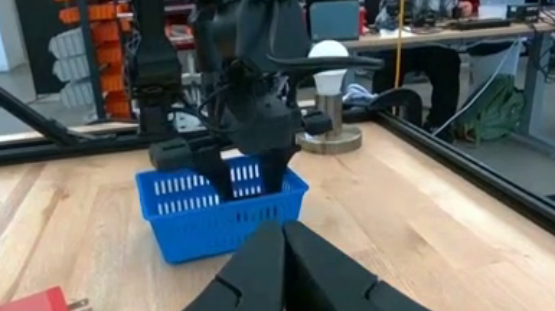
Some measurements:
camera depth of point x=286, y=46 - 15 inches.
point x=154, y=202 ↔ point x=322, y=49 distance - 14 inches.
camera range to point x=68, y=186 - 24 inches.
